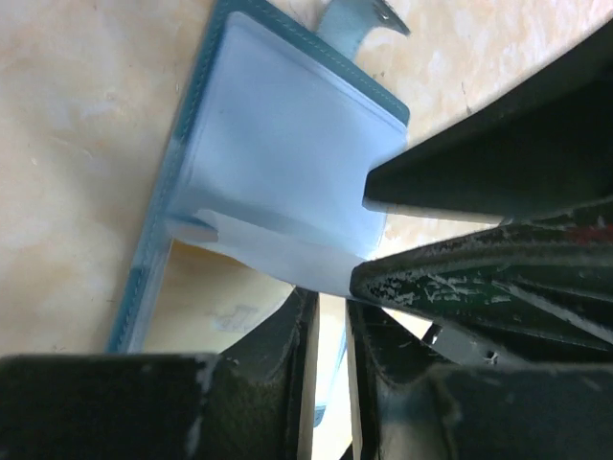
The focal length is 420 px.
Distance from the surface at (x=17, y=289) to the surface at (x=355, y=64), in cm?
It comes to 14.8 cm.
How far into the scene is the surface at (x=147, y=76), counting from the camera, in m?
It's roughly 0.130 m from the lens.
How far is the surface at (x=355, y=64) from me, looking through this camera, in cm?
It's 17.9 cm away.
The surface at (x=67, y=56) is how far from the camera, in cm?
Close to 11.7 cm.
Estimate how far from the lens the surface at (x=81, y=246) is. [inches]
The surface at (x=81, y=246) sits about 5.0 in away.
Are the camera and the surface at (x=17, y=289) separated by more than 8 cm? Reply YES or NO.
YES
